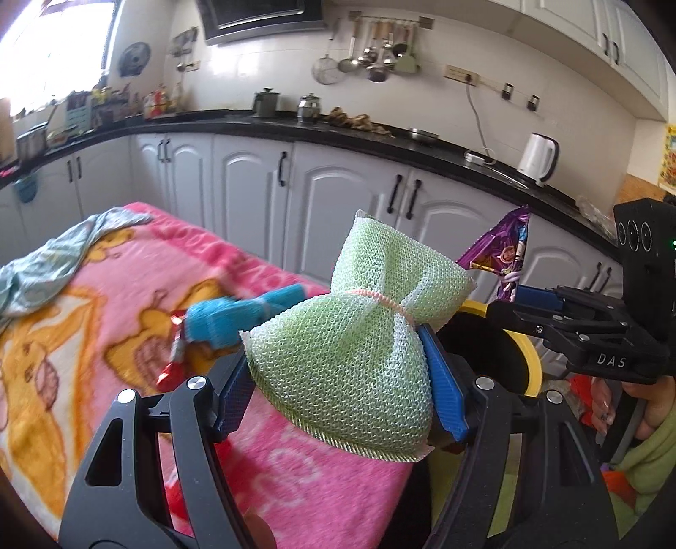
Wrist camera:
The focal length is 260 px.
I want the one farther from the camera, the pink blanket located at column 126, row 296 or pixel column 314, row 48. -> pixel column 314, row 48
Judge whether pixel column 552, row 248 lies more than 100 centimeters away from the camera. Return a boolean. -> false
What's the distance to pixel column 510, row 371 from the camera position? [cm] Round it. -> about 43 centimeters
What is the distance between the camera and pixel column 426, row 381? [cm] Round it. -> about 9 centimeters
In terms of distance to the camera, which is greater: pixel column 317, row 277 or pixel column 280, row 369? -> pixel column 317, row 277
